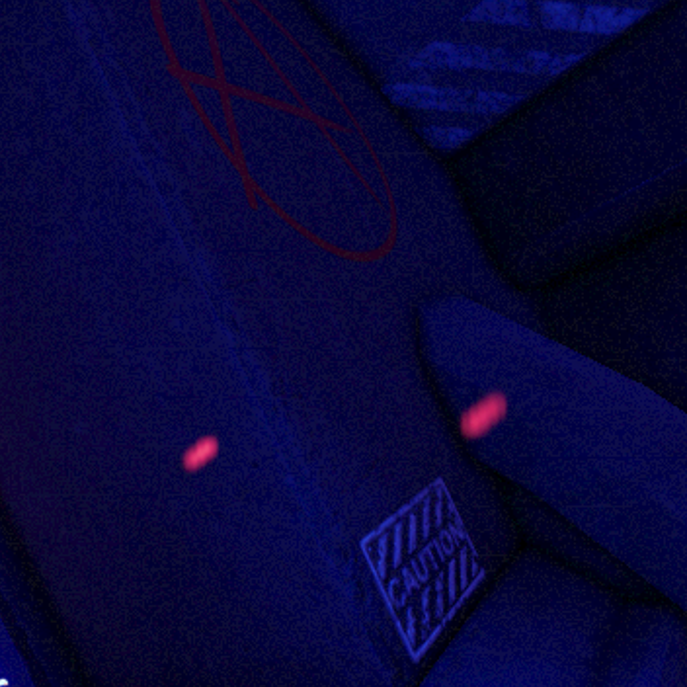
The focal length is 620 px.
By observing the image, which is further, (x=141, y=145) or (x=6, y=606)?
(x=6, y=606)

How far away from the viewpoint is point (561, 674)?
2855 millimetres

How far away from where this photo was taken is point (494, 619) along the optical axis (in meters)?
3.09

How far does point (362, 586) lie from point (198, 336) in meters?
1.29

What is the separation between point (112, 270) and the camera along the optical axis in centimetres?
295

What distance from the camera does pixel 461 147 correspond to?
5.29 m

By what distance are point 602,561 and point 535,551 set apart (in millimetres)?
377

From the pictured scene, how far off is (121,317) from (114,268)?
8.8 inches

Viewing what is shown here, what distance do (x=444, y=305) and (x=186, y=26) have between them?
213cm

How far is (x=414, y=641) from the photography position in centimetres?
266

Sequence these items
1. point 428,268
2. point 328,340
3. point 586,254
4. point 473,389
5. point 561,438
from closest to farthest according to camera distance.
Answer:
point 328,340 → point 561,438 → point 473,389 → point 428,268 → point 586,254

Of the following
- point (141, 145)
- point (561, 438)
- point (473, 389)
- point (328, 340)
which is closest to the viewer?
point (141, 145)

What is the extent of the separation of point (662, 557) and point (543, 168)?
10.0 ft

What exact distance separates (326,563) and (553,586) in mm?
1653

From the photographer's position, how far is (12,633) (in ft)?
12.1

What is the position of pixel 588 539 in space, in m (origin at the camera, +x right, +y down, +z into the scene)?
(1.46, 1.19, 3.65)

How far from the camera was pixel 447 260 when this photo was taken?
184 inches

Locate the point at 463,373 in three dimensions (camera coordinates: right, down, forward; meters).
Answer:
(0.70, 0.20, 3.69)

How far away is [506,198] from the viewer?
5.24 meters

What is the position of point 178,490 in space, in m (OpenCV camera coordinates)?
(-0.82, 0.74, 2.99)

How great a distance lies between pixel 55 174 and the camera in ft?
9.97

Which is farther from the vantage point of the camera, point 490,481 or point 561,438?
point 490,481

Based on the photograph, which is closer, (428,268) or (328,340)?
(328,340)
